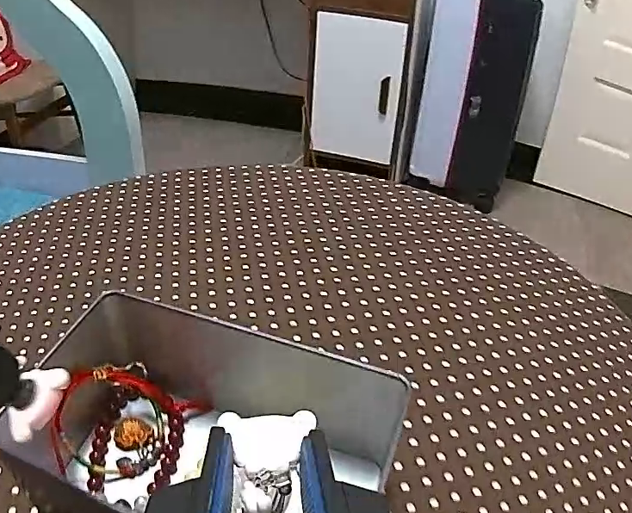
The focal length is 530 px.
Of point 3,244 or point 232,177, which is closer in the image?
point 3,244

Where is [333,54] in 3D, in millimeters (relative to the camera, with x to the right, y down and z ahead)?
(61, -599, 1501)

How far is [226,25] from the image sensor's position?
2.152 metres

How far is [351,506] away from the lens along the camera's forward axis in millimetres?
90

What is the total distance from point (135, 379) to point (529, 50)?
62.89 inches

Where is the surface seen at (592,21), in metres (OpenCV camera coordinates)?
(1.026, -0.879, 1.631)

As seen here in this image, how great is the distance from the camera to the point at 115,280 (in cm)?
34.5

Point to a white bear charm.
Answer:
(265,441)

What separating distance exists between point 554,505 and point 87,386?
24.2cm

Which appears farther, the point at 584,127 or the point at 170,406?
the point at 584,127

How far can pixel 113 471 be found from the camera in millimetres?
225

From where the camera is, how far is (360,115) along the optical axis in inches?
63.00

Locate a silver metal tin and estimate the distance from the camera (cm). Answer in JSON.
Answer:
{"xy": [315, 381], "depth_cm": 22.5}

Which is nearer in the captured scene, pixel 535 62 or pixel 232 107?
pixel 535 62

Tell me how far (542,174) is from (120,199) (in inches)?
77.82

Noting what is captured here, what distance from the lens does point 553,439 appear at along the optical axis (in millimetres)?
265

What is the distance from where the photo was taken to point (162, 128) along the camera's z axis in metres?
2.256

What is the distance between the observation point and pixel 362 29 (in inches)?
56.33

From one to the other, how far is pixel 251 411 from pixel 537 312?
215mm
